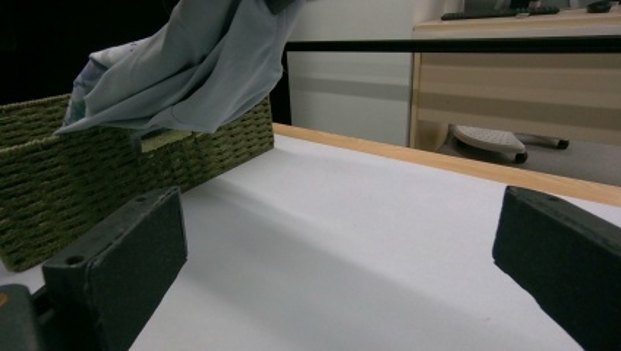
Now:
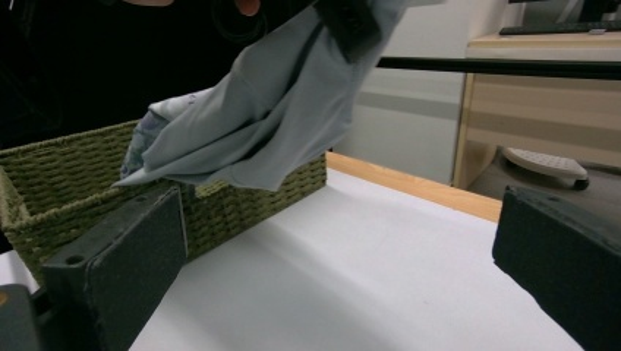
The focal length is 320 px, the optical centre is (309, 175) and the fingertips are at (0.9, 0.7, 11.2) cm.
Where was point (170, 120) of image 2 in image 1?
[112, 65]
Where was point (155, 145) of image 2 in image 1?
[97, 88]
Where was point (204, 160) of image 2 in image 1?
[145, 102]
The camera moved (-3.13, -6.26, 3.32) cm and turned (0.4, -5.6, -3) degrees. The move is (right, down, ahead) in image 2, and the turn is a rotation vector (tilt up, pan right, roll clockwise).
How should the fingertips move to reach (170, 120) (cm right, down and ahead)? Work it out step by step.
In image 1: (112, 65)
Lens distortion: small
Corrected for the turn = (112, 65) rotated by (-0.4, 5.6, 3) degrees = (159, 64)
Parallax in y = 64 - 120 = -56 px
Pixels from centre = 64 - 175 = -111 px
Depth = (focal length × move down - pixels from centre × move ahead) / parallax = (320 × (-6.26) - (-111) × 3.32) / (-56) = (-2003.2 - (-368.52)) / (-56) = -1634.68 / (-56) = 29.2 cm
Right of the camera ≈ -12.8 cm
Down from the camera ≈ -5.0 cm
From the fingertips = (right, down, depth) - fingertips = (-12.8, -5.0, 29.2) - (0.9, 0.7, 11.2) = (-13.7, -5.7, 18.0) cm
Between the fingers? no
